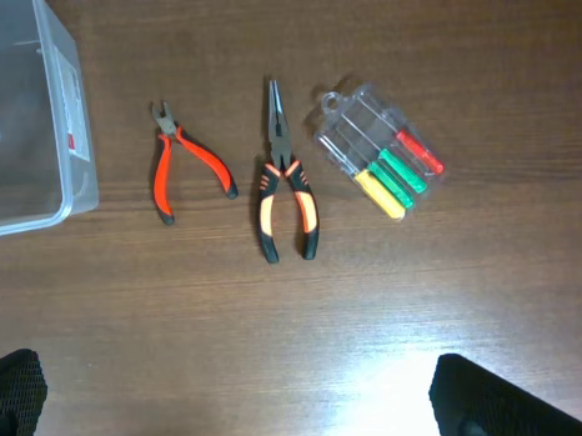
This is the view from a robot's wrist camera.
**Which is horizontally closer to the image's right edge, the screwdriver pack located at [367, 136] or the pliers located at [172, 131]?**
the screwdriver pack

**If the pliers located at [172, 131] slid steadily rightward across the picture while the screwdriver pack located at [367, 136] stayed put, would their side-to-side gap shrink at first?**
yes

